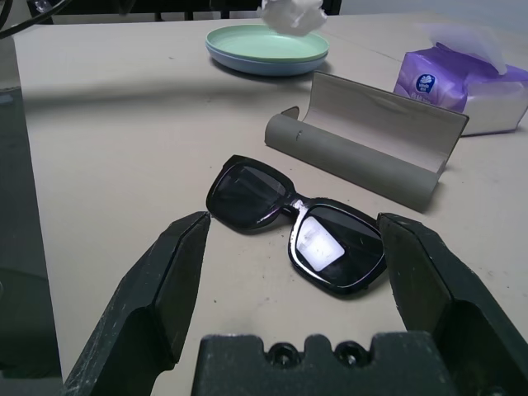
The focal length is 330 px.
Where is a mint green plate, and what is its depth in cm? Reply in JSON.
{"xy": [248, 41], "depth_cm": 54.1}
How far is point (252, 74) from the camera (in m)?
0.451
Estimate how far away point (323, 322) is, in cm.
16.4
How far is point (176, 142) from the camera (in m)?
0.289
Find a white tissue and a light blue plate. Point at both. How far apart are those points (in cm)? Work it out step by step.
White tissue: pixel (290, 16), depth ≈ 37.3 cm
Light blue plate: pixel (244, 65), depth ≈ 43.4 cm
Gap in the image plane ≈ 6.5 cm
Depth gap = 43.4 - 37.3 = 6.1 cm
Total distance = sqrt(gap in the image plane^2 + depth gap^2) = sqrt(6.5^2 + 6.1^2) = 8.9 cm
